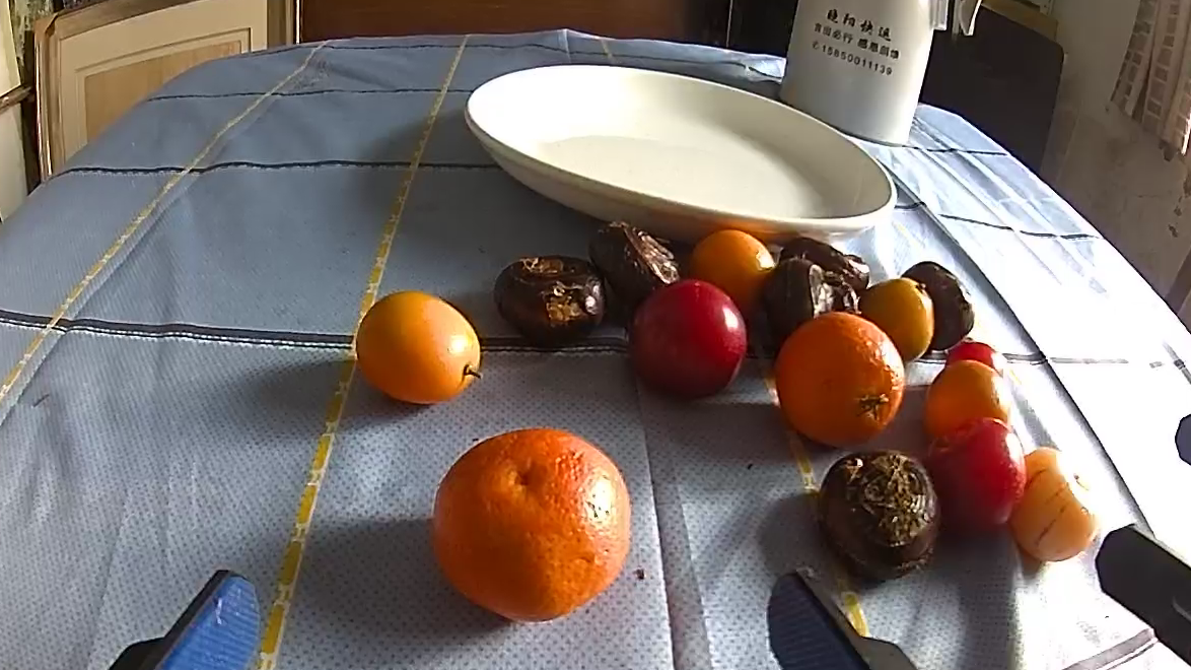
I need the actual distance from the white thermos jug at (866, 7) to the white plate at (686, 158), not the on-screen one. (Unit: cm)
About 27.6 cm
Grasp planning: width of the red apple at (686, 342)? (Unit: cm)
About 3.9 cm
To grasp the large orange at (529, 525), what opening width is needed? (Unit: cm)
About 4.5 cm
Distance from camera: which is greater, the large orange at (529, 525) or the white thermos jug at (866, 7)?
The white thermos jug
